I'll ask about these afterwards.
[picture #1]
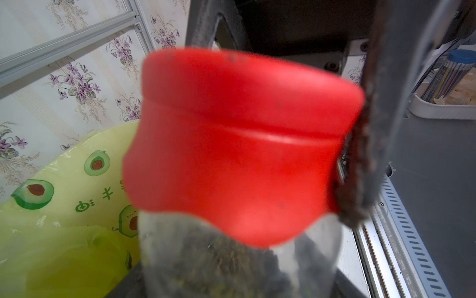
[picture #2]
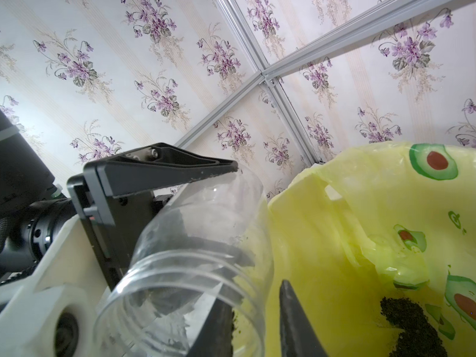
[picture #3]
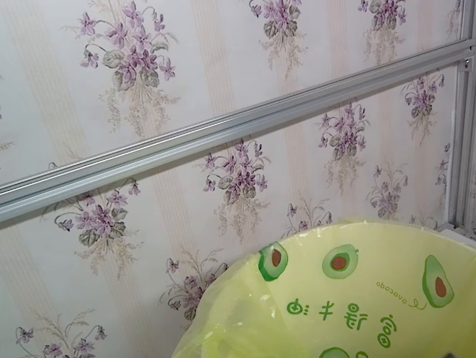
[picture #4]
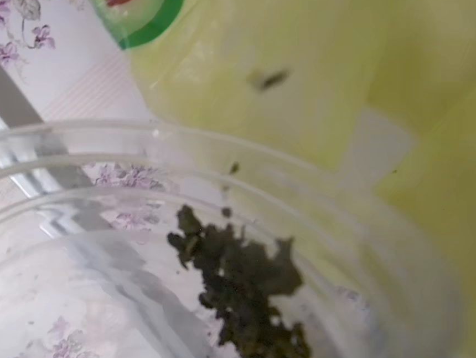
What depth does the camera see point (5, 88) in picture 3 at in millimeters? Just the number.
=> 427
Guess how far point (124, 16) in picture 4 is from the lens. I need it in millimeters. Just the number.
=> 154
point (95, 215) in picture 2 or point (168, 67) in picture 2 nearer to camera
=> point (95, 215) in picture 2
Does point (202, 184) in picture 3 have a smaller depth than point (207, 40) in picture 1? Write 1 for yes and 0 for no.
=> 0
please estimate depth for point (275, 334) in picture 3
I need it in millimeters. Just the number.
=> 352
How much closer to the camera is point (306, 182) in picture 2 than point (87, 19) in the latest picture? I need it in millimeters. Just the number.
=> 85
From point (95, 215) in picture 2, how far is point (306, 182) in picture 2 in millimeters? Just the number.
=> 222
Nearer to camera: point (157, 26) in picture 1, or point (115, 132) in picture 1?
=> point (115, 132) in picture 1
